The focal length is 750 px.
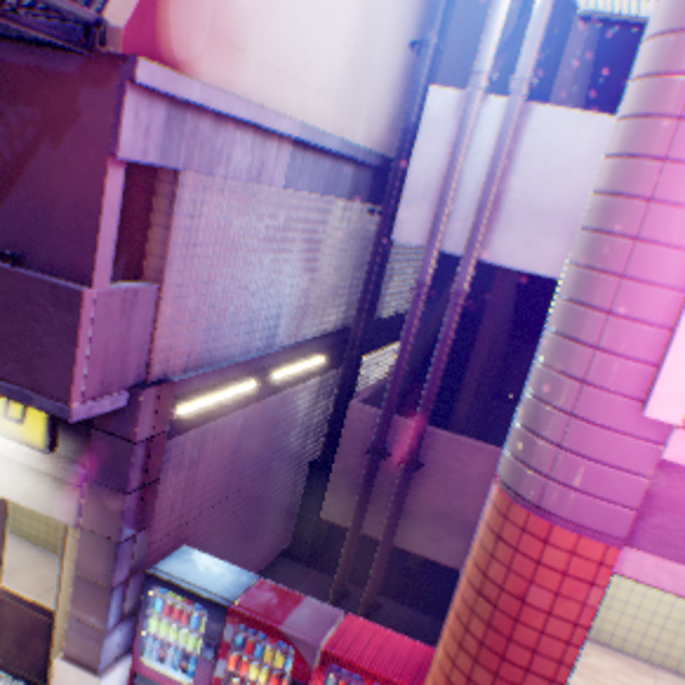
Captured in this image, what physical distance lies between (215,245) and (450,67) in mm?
8938

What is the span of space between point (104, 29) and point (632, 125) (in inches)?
159

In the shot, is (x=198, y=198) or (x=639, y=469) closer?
(x=639, y=469)

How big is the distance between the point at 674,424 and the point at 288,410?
7344 millimetres

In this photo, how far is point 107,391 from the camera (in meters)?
7.11

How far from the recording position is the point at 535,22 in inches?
408

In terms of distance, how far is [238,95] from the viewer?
806 cm

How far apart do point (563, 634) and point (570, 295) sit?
282 centimetres

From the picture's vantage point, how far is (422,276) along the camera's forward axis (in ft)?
36.3

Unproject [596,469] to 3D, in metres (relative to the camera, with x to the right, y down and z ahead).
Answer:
(1.98, 1.05, 6.12)

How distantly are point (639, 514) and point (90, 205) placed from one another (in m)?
5.17

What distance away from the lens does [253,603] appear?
27.0 feet

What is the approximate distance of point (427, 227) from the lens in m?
11.4

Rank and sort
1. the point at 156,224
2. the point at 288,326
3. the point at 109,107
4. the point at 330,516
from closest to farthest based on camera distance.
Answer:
the point at 109,107 < the point at 156,224 < the point at 288,326 < the point at 330,516

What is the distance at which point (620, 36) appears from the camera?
14.8 meters

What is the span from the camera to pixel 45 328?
6620mm

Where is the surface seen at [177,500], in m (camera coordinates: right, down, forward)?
(-2.10, 2.01, 9.11)

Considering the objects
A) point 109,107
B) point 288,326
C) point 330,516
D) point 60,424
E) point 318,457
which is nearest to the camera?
point 109,107

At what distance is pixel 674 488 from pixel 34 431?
6.26 m

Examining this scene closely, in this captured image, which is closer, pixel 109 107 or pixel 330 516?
pixel 109 107

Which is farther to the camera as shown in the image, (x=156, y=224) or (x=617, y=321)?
(x=156, y=224)

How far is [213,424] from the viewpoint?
954cm

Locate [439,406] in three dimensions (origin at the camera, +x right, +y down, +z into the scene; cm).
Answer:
(184, 138, 1529)
